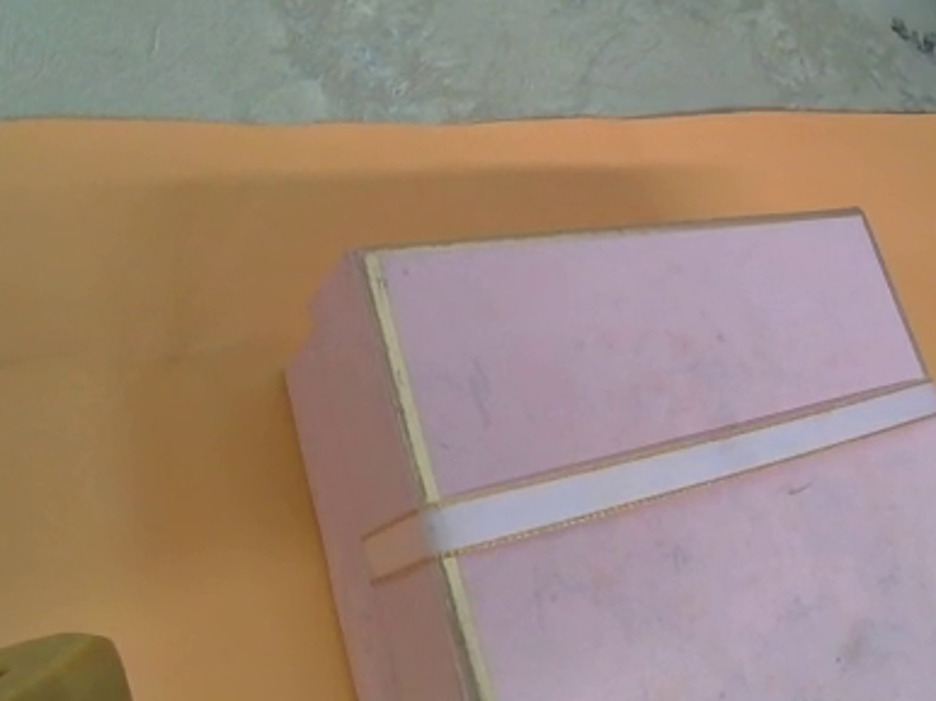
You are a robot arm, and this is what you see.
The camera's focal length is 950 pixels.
<question>Distance, please: fingertips to the paper at (x=61, y=326). Measure in cm. Round it.</question>
<answer>17</answer>
<question>On which side, left or right, of the fingers is the pink gift box at (x=685, y=631)?</question>
<answer>right</answer>
<question>Suppose you drive the end effector forward by 5 cm. Would you still come up short of the pink gift box at (x=685, y=631)? Reply YES or NO.</question>
<answer>YES</answer>
